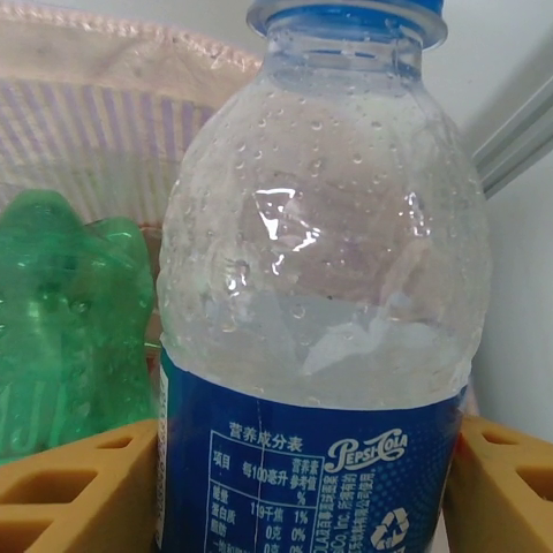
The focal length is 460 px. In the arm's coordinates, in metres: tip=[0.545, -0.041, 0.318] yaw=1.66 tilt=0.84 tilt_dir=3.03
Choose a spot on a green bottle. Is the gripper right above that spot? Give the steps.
Green bottle: at (43, 298)
Where the gripper would land: (304, 441)
Error right in the picture: about -0.065 m
Error up in the picture: about 0.036 m
Picture right, in the arm's axes = (cos(yaw), sin(yaw)) = (cos(1.66), sin(1.66)) = (-0.089, 0.996)
Picture up, in the arm's axes = (-sin(yaw), cos(yaw)) = (-0.996, -0.089)
Move = error right * picture right + error up * picture up = -0.065 * (-0.089, 0.996) + 0.036 * (-0.996, -0.089) = (-0.030, -0.068) m
Goal = tip + move = (0.545, -0.041) + (-0.030, -0.068) = (0.515, -0.109) m
Length of the move = sqrt((-0.030)^2 + (-0.068)^2) = 0.074 m
Lined up (within 0.02 m)? 0.074 >= 0.02, so no
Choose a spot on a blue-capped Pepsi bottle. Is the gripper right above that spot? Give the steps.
Blue-capped Pepsi bottle: at (325, 256)
Where the gripper would land: (304, 441)
Error right in the picture: about -0.006 m (as if seen from straight overhead; perspective puts the point's pixel right of the landing spot)
Error up in the picture: about 0.026 m
Picture right, in the arm's axes = (cos(yaw), sin(yaw)) = (cos(1.66), sin(1.66)) = (-0.089, 0.996)
Picture up, in the arm's axes = (-sin(yaw), cos(yaw)) = (-0.996, -0.089)
Move = error right * picture right + error up * picture up = -0.006 * (-0.089, 0.996) + 0.026 * (-0.996, -0.089) = (-0.025, -0.008) m
Goal = tip + move = (0.545, -0.041) + (-0.025, -0.008) = (0.520, -0.049) m
Length of the move = sqrt((-0.025)^2 + (-0.008)^2) = 0.026 m
Lined up (within 0.02 m)? 0.026 >= 0.02, so no
